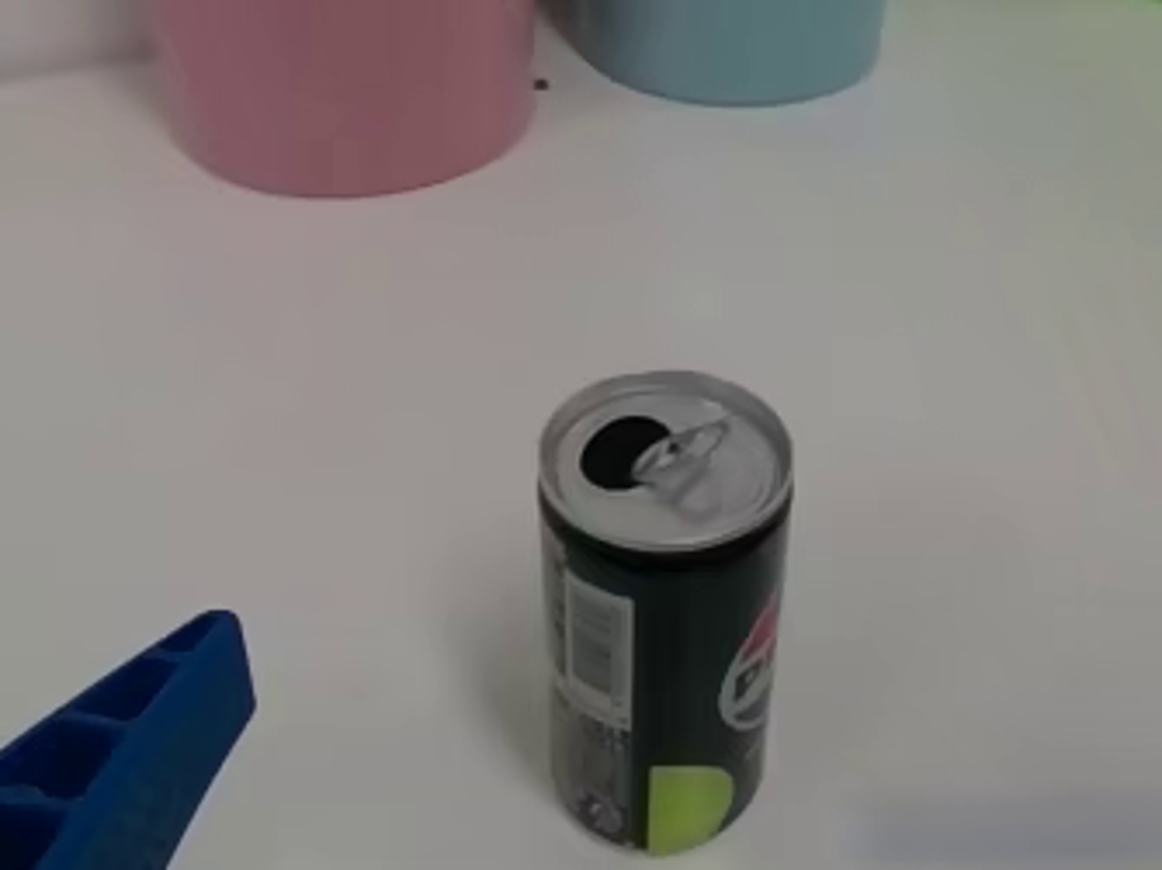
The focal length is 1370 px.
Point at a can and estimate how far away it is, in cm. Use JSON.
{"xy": [667, 618], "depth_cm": 26.7}
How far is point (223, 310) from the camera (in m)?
0.47
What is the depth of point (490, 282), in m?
0.49
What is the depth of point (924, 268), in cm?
51.5
